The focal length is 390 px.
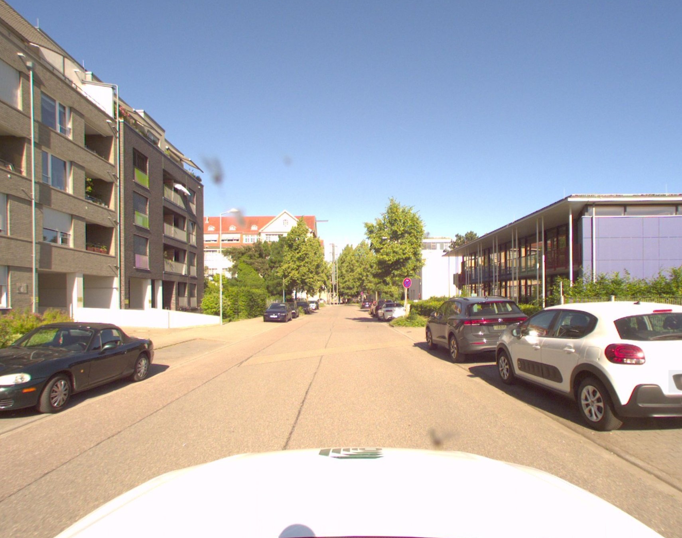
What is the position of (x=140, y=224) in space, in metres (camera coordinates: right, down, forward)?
(-14.02, -3.01, 27.61)

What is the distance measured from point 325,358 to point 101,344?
521 centimetres

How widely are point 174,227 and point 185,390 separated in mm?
29060

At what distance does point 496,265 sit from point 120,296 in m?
28.8

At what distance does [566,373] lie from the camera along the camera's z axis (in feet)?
16.5

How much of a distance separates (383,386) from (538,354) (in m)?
2.59

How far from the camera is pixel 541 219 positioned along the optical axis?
26.4 metres

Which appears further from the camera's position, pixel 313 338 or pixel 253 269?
pixel 253 269

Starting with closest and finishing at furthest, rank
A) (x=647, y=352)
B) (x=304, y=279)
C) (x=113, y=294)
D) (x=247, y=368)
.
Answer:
1. (x=647, y=352)
2. (x=247, y=368)
3. (x=113, y=294)
4. (x=304, y=279)

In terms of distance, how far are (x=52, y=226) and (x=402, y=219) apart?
18.7 meters

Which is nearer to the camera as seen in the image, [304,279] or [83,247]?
[83,247]

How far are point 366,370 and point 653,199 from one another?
71.6 ft

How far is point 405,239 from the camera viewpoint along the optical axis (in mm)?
24053

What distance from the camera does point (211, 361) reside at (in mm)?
10284

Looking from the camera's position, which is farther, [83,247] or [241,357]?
[83,247]

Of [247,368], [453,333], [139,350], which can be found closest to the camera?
[139,350]

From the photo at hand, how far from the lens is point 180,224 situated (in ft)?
116

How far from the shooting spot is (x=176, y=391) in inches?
271

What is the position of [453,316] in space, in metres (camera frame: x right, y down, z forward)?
(2.89, 1.23, 9.82)

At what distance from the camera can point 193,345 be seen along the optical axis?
13.8m

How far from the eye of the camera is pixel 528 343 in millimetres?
6092

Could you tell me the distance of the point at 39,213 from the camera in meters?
18.9

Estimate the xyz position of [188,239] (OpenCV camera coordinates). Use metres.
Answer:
(-13.89, -2.60, 35.75)
